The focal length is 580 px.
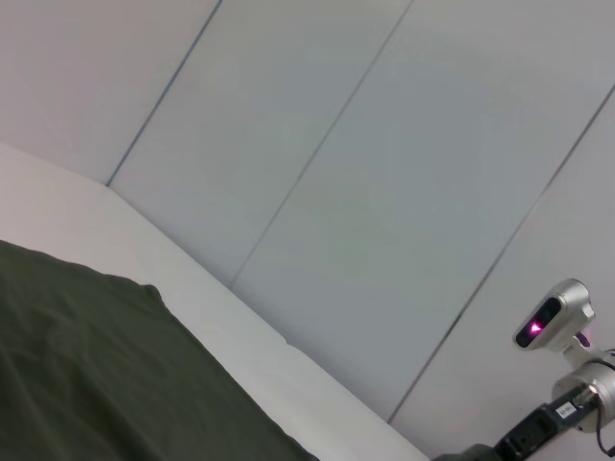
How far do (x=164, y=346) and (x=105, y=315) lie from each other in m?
0.072

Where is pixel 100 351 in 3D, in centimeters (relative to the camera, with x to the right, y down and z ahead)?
(-18.3, 10.6, 53.7)

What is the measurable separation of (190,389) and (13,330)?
6.95 inches

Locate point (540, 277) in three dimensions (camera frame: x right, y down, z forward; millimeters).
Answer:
(361, 64, 892)

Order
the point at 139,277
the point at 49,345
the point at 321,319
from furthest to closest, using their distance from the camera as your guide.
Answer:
the point at 321,319
the point at 139,277
the point at 49,345

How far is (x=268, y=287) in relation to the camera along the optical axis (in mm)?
1088

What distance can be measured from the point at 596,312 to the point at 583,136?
270mm

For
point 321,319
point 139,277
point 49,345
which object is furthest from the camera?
point 321,319

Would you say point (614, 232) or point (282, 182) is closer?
point (614, 232)

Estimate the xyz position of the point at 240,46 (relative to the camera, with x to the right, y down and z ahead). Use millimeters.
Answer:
(-125, -389, 1214)

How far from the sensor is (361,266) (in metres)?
1.017

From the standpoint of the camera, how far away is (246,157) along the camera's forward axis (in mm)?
1163

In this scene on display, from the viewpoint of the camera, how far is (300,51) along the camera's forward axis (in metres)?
1.153

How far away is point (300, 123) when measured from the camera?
1.125 metres

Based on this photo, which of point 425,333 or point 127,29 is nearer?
point 425,333

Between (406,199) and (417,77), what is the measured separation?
0.731 feet

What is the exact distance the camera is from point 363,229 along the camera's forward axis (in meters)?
1.030

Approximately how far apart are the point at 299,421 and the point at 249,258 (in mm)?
470

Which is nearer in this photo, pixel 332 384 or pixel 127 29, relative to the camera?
pixel 332 384

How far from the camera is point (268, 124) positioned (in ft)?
3.787

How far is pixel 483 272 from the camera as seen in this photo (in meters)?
0.929

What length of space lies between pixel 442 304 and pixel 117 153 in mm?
756

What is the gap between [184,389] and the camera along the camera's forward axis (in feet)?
1.873
